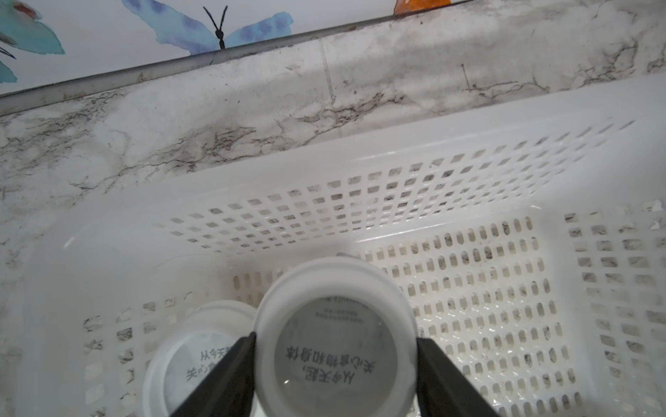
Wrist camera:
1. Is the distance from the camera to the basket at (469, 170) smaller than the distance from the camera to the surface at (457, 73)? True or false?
true
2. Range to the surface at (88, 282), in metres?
0.116 metres
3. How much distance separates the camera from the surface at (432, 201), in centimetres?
16.2 centimetres
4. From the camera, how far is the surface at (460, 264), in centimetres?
19.5 centimetres
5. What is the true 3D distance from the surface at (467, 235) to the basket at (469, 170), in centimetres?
8.5 centimetres
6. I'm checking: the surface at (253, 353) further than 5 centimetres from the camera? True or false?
true
